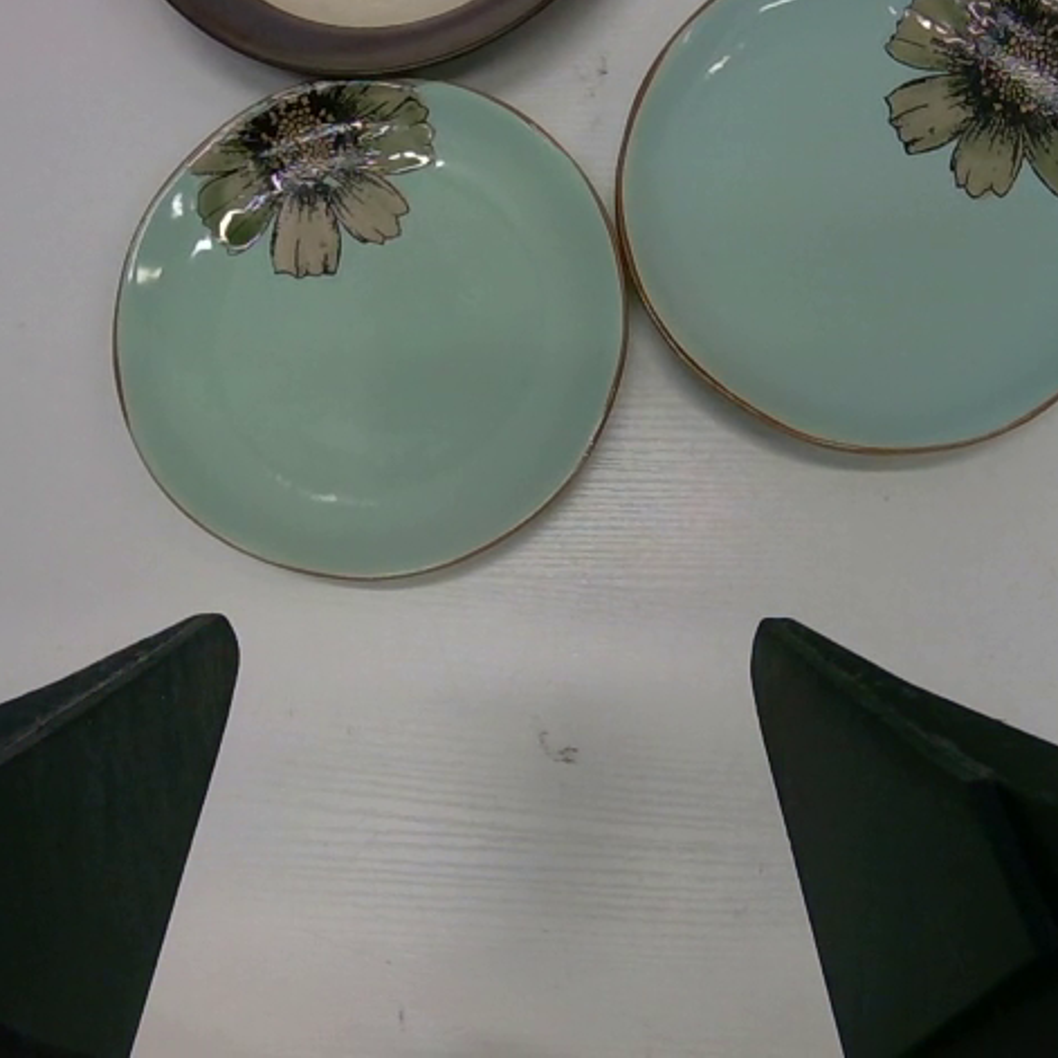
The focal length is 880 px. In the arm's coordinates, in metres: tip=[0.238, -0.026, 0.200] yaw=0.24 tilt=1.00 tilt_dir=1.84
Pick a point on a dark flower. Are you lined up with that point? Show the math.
Dark flower: pixel (1025, 86)
Going straight down, the gripper lands at: (533, 634)
Gap right in the image ≈ 0.188 m
Gap up in the image ≈ 0.209 m
Image right, in the arm's axes = (cos(yaw), sin(yaw)) = (cos(0.24), sin(0.24)) = (0.971, 0.238)
Image up, in the arm's axes = (-sin(yaw), cos(yaw)) = (-0.238, 0.971)
Move = gap right × image right + gap up × image up = 0.188 × (0.971, 0.238) + 0.209 × (-0.238, 0.971) = (0.133, 0.248) m
Goal = tip + move = (0.238, -0.026) + (0.133, 0.248) = (0.371, 0.222) m
Length of the move = √(0.133² + 0.248²) = 0.281 m
Lined up (within 0.02 m)? 0.281 ≥ 0.02, so no
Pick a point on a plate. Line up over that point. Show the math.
Plate: pixel (890, 183)
Going straight down, the gripper lands at: (533, 634)
Gap right in the image ≈ 0.139 m
Gap up in the image ≈ 0.175 m
Image right, in the arm's axes = (cos(yaw), sin(yaw)) = (cos(0.24), sin(0.24)) = (0.971, 0.238)
Image up, in the arm's axes = (-sin(yaw), cos(yaw)) = (-0.238, 0.971)
Move = gap right × image right + gap up × image up = 0.139 × (0.971, 0.238) + 0.175 × (-0.238, 0.971) = (0.093, 0.203) m
Goal = tip + move = (0.238, -0.026) + (0.093, 0.203) = (0.331, 0.177) m
Length of the move = √(0.093² + 0.203²) = 0.223 m
Lined up already (within 0.02 m)? 0.223 ≥ 0.02, so no
